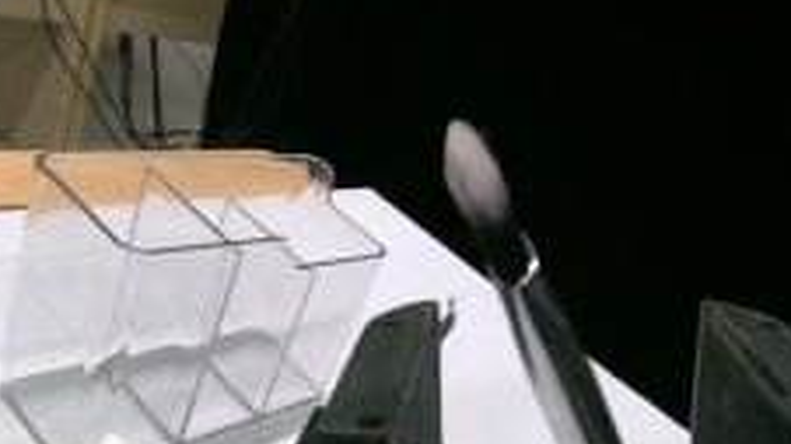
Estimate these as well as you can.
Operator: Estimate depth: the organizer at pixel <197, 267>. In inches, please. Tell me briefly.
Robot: The organizer at pixel <197, 267> is at a depth of 9.8 in.
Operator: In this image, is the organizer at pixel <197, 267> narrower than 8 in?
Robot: Yes.
